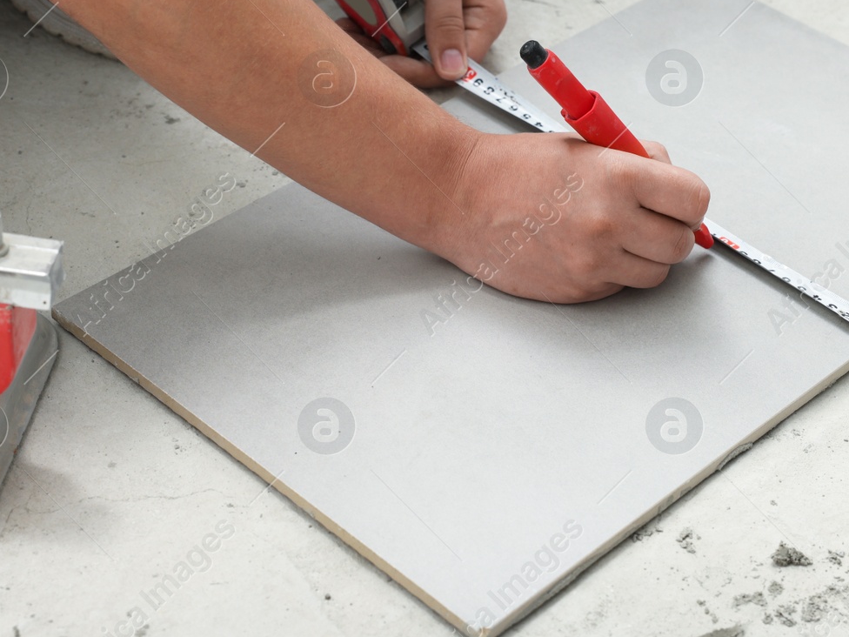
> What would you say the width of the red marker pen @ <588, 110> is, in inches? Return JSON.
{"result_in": 0.7}
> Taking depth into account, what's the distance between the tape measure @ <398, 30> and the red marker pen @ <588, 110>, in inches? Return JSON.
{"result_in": 6.9}
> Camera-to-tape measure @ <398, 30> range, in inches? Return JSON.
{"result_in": 35.4}
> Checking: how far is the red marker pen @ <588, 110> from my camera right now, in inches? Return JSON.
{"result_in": 29.8}
